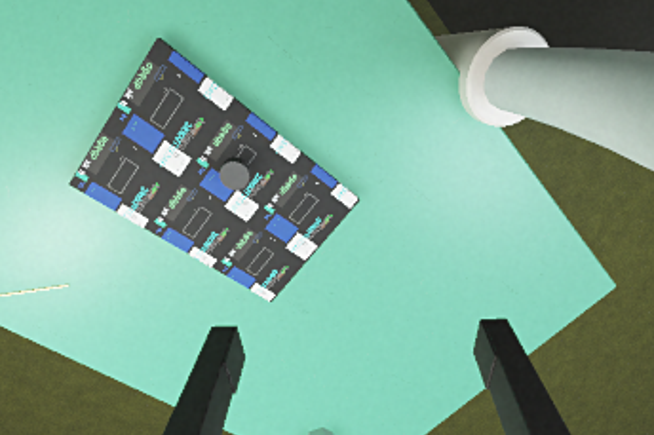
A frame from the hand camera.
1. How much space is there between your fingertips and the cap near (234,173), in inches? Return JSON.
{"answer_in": 11.0}
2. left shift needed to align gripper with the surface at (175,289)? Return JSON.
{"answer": true}
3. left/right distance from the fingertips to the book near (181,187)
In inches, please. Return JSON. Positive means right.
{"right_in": -6.5}
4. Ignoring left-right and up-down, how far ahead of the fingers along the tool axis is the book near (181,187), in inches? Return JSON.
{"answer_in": 10.3}
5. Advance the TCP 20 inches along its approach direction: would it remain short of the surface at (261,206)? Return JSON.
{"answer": false}
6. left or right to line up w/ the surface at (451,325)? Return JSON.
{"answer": "right"}
